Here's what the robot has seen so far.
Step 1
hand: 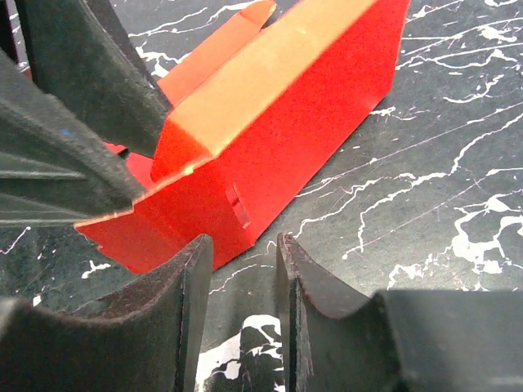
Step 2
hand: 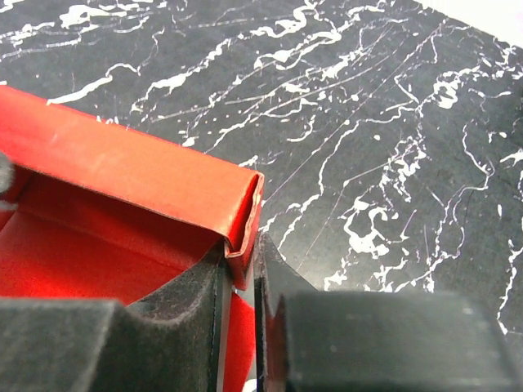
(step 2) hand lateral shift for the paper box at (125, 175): 3.1 centimetres to the left
